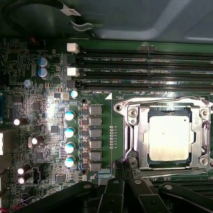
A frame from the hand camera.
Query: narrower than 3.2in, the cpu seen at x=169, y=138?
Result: yep
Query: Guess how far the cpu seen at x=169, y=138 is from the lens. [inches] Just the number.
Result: 6.5
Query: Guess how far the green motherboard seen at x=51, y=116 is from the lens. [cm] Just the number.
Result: 16.3
